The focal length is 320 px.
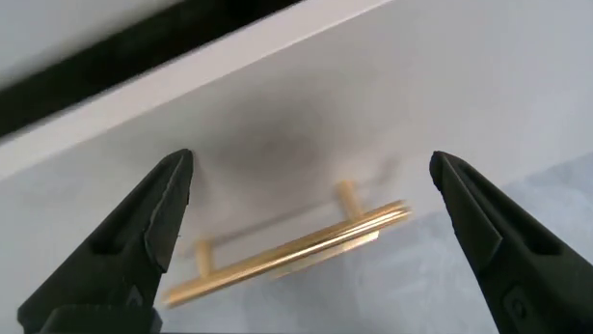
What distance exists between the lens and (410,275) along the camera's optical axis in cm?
60.6

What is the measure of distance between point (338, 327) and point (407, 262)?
18.1cm

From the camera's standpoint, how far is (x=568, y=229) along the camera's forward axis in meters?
0.566

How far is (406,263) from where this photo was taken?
61.6 centimetres

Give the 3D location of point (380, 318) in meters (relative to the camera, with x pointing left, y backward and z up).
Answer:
(-0.157, -0.593, -0.283)

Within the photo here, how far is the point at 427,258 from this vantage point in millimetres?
609

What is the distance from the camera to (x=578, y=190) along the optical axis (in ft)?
1.917

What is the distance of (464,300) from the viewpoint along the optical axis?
0.568 meters

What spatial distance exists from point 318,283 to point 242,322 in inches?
7.08

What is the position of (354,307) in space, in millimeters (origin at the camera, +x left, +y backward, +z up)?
(-112, -611, -271)

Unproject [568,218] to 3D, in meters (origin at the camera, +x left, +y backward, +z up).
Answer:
(-0.490, -0.573, -0.093)

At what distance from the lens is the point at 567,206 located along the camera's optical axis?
1.904 ft

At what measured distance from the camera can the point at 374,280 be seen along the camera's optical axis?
62.0 cm

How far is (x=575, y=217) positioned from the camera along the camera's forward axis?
0.571m

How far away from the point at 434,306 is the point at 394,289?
2.85 inches
